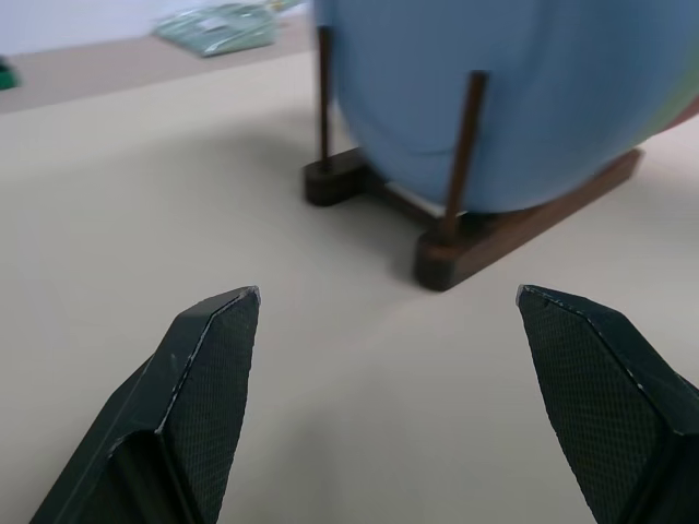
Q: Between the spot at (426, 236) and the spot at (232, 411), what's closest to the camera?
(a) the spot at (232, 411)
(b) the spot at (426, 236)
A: a
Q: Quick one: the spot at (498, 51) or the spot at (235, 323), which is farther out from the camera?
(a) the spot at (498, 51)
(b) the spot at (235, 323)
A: a
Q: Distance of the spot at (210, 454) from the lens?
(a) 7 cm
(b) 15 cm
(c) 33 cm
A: a
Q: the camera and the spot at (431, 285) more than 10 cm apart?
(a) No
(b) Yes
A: b
